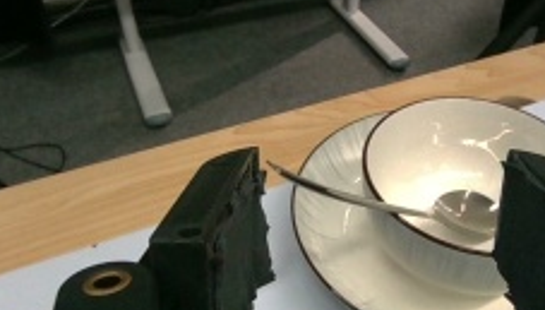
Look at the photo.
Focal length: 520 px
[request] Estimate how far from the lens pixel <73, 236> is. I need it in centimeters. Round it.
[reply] ~35 cm
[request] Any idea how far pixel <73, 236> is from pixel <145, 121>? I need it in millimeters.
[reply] ~1112 mm
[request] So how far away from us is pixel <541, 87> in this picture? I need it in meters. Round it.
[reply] ~0.46 m
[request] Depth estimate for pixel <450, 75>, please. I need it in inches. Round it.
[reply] ~19 in
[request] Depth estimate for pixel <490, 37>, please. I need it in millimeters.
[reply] ~1715 mm
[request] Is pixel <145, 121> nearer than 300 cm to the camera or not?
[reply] yes
